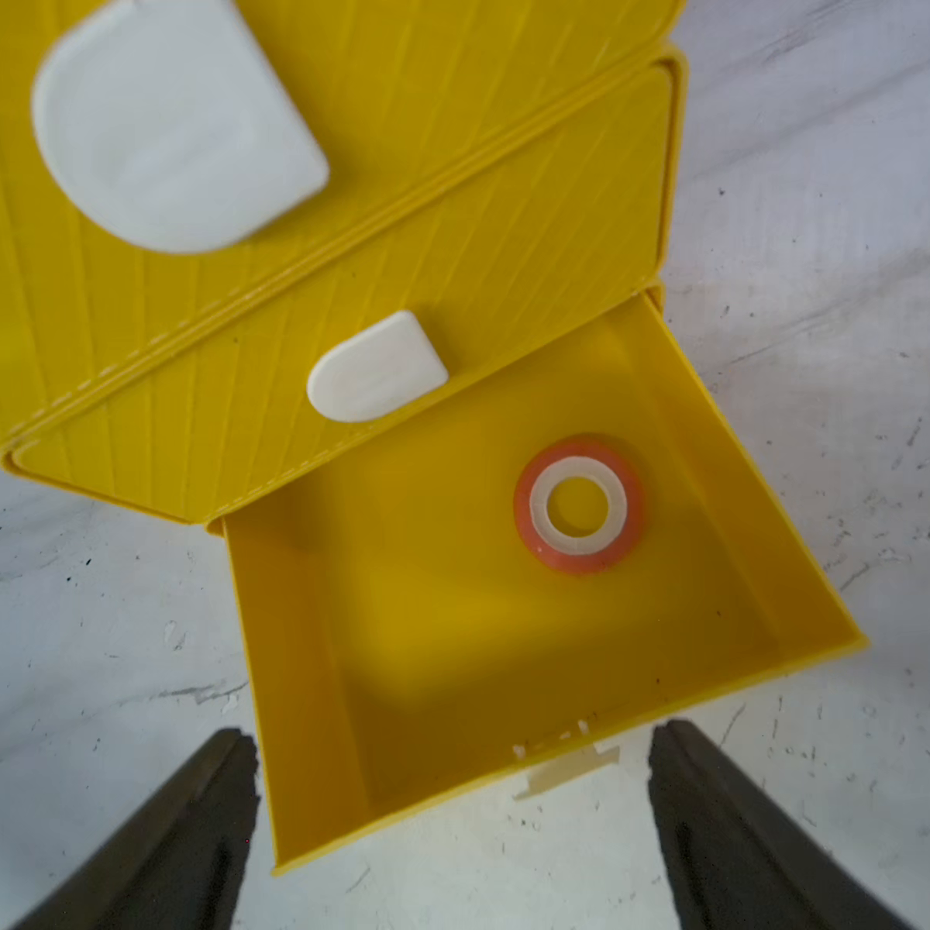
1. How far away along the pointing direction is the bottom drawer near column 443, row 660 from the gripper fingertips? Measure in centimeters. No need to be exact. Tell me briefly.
10 centimeters in the pointing direction.
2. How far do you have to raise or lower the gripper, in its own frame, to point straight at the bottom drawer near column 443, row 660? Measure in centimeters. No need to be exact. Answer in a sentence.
You'd move 9 centimeters down.
